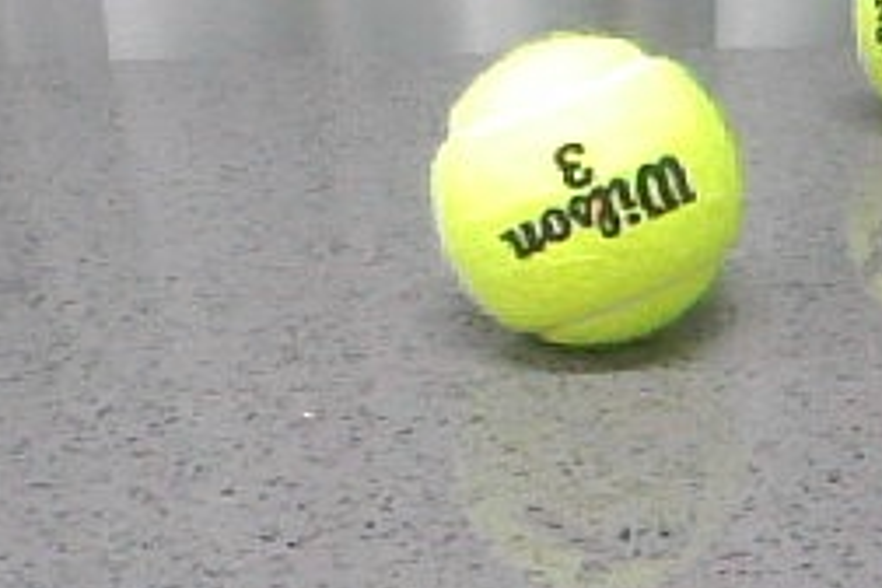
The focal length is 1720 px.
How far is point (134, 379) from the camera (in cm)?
37.0
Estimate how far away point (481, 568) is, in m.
0.29
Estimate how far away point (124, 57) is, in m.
0.63
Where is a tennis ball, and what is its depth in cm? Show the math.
Position in the image: (589, 159)
Opposite edges: (432, 190), (740, 190)
Size in the image = 740 - 432 = 308 px
Actual size ≈ 6.4 cm
Depth = focal length · actual size / size in the image = 1720 · 6.4 / 308 = 35.7 cm
